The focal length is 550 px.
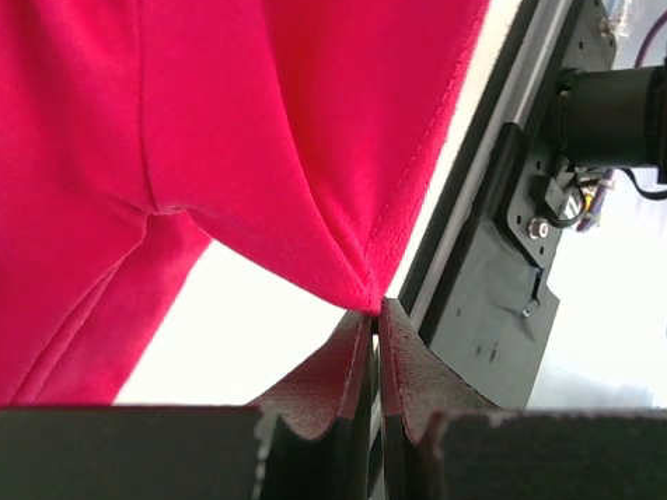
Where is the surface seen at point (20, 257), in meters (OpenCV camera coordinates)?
(-0.081, 0.002, 0.148)

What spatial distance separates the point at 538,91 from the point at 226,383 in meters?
0.269

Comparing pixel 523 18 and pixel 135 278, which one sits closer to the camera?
pixel 135 278

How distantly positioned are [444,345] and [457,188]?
0.089 meters

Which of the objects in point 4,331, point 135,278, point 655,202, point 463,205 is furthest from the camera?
point 655,202

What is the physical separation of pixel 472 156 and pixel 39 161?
9.10 inches

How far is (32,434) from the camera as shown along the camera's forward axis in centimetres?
3.4

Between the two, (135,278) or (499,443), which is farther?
(135,278)

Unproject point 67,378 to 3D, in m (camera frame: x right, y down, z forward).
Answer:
(-0.074, 0.036, 0.161)

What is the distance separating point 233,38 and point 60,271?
0.080 meters

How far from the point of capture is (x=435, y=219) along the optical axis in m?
0.295

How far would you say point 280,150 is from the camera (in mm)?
147

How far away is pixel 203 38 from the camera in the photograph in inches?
6.21

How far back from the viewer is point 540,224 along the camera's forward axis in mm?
335

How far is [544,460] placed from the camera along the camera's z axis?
0.099 feet

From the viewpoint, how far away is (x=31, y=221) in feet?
0.489

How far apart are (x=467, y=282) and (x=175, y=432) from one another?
293 millimetres

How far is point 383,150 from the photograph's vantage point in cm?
15.3

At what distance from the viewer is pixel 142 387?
7.26 inches

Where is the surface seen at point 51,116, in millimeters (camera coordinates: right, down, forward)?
(-73, -35, 148)

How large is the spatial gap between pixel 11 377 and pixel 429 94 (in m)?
0.133

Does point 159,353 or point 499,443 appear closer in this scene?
point 499,443

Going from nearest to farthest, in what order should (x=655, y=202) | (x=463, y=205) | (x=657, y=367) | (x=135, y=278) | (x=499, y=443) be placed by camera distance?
(x=499, y=443), (x=135, y=278), (x=463, y=205), (x=655, y=202), (x=657, y=367)
